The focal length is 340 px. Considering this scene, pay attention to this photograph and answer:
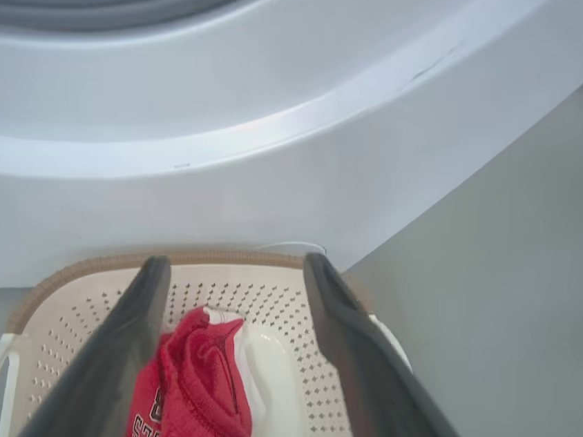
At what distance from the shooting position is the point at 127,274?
27.0 centimetres

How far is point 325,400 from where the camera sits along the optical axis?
1.129ft

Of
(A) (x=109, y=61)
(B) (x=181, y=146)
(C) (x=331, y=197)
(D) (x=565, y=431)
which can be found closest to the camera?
(A) (x=109, y=61)

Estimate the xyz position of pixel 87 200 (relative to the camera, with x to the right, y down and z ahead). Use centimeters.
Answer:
(-13.6, -1.2, 20.9)

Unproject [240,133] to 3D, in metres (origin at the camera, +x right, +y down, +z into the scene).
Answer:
(-0.031, -0.052, 0.205)

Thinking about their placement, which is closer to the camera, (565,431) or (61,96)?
(61,96)

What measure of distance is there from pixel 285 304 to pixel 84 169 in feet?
0.80

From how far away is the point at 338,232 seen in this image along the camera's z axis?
1.080 feet

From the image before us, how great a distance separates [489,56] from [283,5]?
0.343 ft

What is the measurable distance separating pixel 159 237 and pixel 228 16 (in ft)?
0.61

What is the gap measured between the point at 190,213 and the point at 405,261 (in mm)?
381

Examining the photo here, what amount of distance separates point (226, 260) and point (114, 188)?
123 mm

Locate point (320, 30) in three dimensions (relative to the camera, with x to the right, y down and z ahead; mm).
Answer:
(14, -90, 162)

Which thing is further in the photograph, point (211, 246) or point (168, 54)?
point (211, 246)

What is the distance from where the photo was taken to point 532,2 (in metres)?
0.16

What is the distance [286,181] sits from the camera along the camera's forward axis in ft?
0.78

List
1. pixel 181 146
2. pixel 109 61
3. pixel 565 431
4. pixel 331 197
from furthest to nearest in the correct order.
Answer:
pixel 565 431 > pixel 331 197 > pixel 181 146 > pixel 109 61

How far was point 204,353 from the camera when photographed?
0.34 meters

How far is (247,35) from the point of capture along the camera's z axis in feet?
0.51

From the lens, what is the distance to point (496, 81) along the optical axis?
192 millimetres

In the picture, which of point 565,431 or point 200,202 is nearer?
point 200,202

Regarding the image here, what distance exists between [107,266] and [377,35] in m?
0.24

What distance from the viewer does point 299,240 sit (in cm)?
33.1
